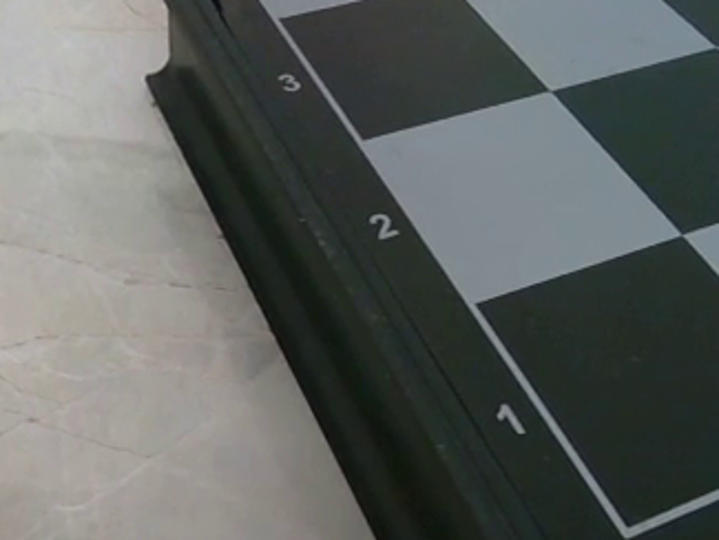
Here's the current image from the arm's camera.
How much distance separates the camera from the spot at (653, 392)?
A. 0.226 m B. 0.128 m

B

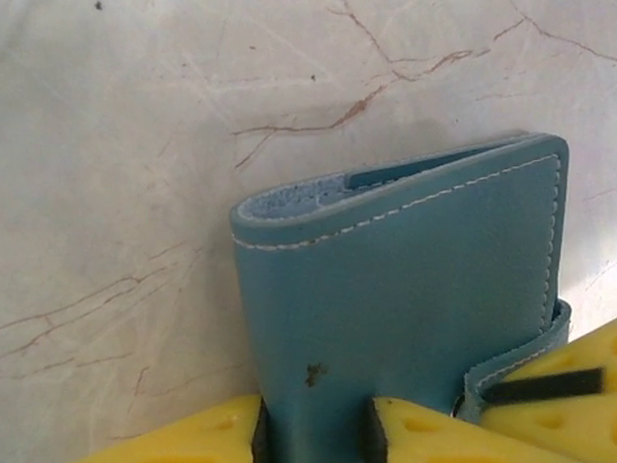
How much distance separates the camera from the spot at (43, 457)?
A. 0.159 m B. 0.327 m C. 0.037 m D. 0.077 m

D

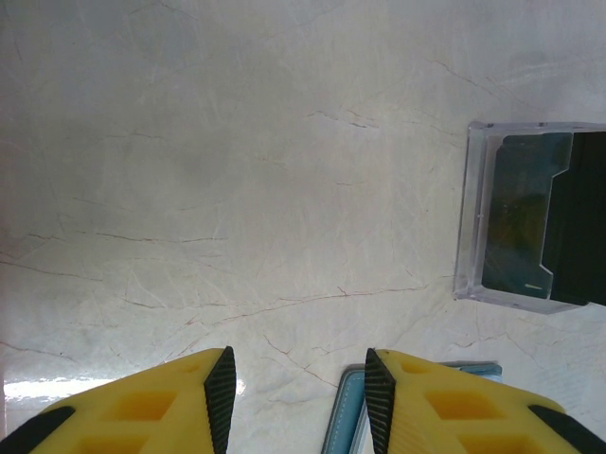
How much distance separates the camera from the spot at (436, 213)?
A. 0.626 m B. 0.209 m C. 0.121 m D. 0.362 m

B

